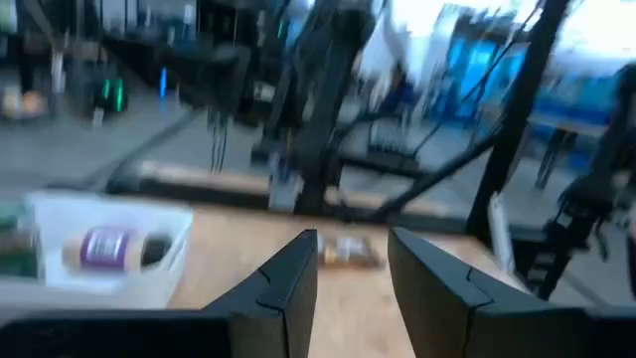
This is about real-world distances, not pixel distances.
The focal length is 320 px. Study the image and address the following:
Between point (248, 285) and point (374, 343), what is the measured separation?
1.163 feet

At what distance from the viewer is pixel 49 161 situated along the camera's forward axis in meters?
2.667

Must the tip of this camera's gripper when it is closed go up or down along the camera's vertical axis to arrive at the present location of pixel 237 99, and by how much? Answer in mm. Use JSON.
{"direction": "up", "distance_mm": 92}

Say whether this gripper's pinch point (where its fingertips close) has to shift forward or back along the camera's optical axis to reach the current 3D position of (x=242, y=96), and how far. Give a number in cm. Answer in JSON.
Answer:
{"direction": "forward", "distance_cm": 17.8}

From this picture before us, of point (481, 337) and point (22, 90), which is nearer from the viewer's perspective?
point (481, 337)

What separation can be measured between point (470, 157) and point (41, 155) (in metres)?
3.439

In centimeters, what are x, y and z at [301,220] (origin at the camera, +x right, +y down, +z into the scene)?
(-3.7, 7.4, 63.2)

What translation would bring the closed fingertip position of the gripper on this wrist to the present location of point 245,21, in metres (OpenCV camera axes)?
(-0.085, -0.180, 0.211)

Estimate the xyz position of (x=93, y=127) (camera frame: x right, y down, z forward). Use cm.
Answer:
(-262.4, -63.1, 369.0)

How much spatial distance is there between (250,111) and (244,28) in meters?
0.095

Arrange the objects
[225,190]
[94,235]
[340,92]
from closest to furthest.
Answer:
1. [94,235]
2. [340,92]
3. [225,190]

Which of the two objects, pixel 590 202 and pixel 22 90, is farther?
pixel 22 90

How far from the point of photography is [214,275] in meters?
0.434

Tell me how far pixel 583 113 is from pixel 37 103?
5938mm

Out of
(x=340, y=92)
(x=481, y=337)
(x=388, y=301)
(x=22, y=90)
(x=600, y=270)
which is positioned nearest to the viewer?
(x=481, y=337)

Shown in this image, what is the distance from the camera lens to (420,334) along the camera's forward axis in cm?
8.0

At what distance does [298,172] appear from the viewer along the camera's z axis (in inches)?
25.14

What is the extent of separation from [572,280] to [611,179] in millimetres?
2109

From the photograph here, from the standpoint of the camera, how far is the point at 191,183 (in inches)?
26.47

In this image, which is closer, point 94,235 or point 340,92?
point 94,235

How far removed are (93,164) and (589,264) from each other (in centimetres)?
421.0

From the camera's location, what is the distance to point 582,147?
13.008ft

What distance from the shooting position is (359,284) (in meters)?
0.472

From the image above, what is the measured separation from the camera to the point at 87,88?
3.886m

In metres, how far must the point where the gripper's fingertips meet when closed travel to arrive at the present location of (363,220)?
0.550

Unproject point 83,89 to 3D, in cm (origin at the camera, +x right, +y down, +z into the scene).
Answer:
(-286.2, -111.6, 385.2)

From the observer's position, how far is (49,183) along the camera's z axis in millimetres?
2308
